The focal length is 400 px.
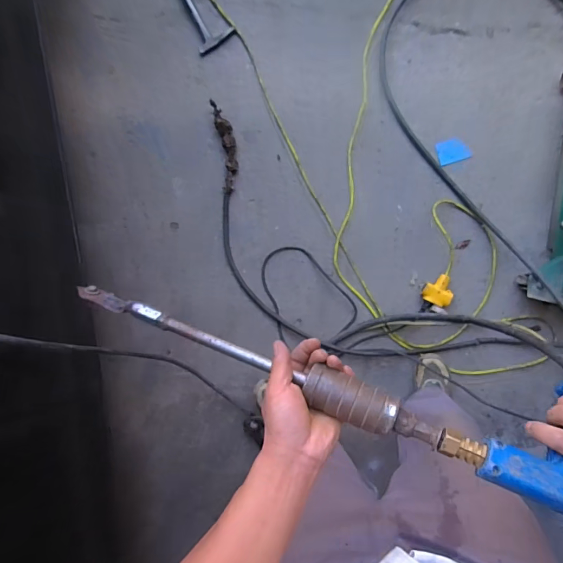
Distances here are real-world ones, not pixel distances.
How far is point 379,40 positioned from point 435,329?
2.732 feet

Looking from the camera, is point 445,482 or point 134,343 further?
point 134,343

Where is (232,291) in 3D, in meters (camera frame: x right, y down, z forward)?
(-0.141, 0.038, 1.236)

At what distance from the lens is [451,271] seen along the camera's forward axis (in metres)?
1.148

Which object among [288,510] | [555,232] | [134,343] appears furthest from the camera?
[134,343]

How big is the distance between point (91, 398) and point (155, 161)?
28.35 inches

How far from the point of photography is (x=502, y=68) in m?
1.153

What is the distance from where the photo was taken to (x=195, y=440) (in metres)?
1.256

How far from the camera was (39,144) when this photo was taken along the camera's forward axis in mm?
973

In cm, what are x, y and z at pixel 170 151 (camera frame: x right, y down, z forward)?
(-31.9, -37.5, 128.9)

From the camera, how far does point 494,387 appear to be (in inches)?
42.83

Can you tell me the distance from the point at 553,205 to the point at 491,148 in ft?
0.790

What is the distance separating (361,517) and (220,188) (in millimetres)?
985

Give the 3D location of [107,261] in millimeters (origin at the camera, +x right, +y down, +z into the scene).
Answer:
(-508, -49, 1274)

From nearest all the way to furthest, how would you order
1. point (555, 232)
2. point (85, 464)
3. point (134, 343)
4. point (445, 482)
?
1. point (445, 482)
2. point (85, 464)
3. point (555, 232)
4. point (134, 343)

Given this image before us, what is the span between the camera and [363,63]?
3.901 ft

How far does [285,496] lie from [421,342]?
0.878 meters

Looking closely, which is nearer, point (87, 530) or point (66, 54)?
point (87, 530)

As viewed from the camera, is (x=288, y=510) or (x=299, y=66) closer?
(x=288, y=510)

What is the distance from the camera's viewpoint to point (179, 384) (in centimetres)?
126.2

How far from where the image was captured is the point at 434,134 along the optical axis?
1.147 m

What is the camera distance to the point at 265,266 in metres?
1.228

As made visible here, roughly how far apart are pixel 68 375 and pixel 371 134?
98.4 centimetres
